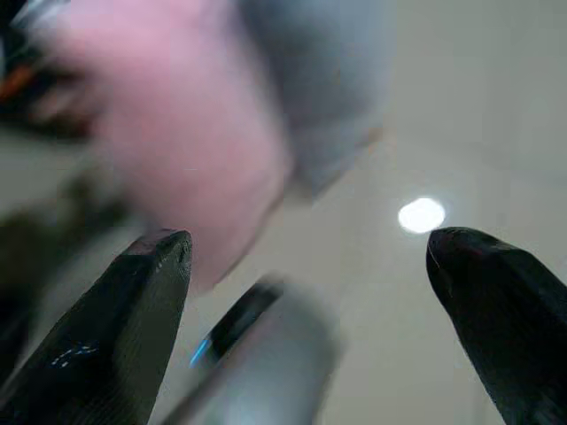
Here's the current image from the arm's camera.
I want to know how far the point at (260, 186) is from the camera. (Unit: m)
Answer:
0.522 m
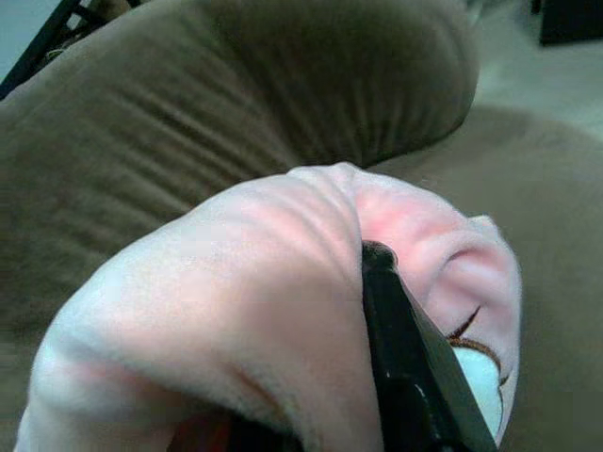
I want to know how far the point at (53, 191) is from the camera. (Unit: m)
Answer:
0.394 m
